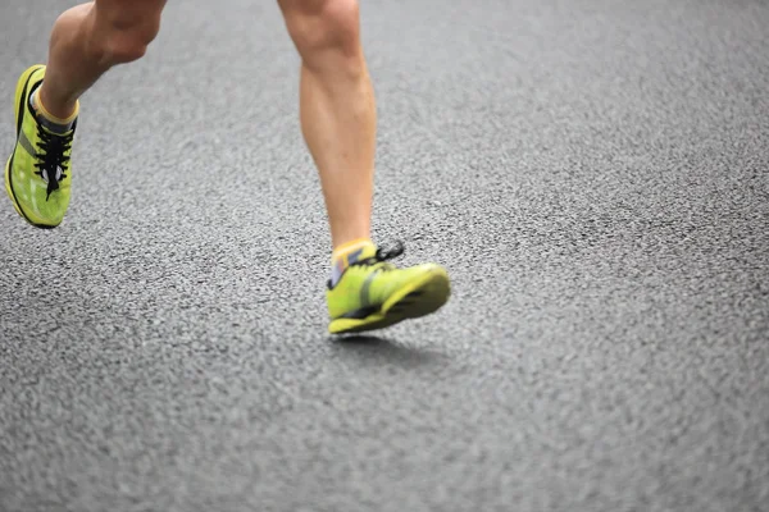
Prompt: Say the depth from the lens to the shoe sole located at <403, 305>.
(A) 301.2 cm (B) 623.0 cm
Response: A

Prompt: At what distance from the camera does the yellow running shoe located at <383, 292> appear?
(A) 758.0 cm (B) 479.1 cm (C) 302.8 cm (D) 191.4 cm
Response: C

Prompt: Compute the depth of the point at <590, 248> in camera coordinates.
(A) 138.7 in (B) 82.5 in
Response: A

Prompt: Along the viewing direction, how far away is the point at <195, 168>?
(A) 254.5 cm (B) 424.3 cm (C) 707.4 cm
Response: B

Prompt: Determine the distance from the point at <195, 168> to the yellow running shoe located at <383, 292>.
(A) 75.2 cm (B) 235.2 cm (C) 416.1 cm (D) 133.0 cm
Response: D

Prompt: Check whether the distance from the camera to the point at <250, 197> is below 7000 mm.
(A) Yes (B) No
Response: A

